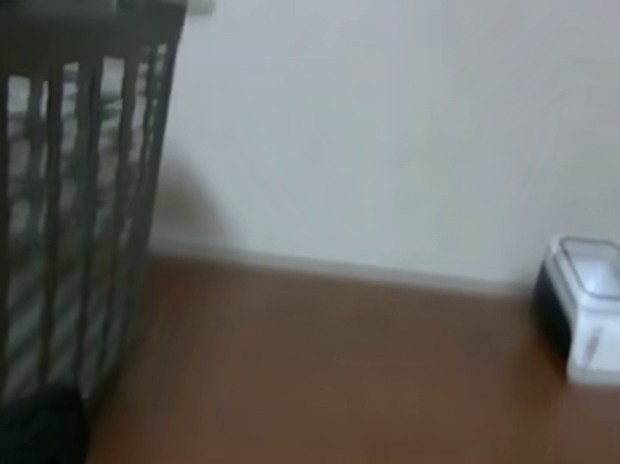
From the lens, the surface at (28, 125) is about 20.4cm away.
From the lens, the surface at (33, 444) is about 8.4cm away.
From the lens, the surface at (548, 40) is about 52.3cm away.
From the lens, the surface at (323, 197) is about 60.2cm away.
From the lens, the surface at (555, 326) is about 51.2cm away.
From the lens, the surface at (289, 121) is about 57.2cm away.
